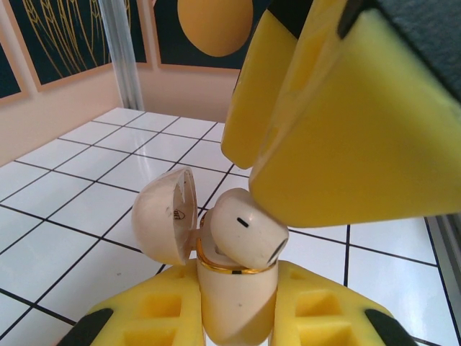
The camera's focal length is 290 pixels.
Query: To set a cup at the far right of the pair in the image, next to which object should it go, the earbud near (252, 238) or the lid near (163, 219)?
Result: The earbud.
Query: To make the lid bump the earbud near (252, 238) by a sideways shove, should the shove go leftward or rightward, as the camera sees it?
Result: Rightward.
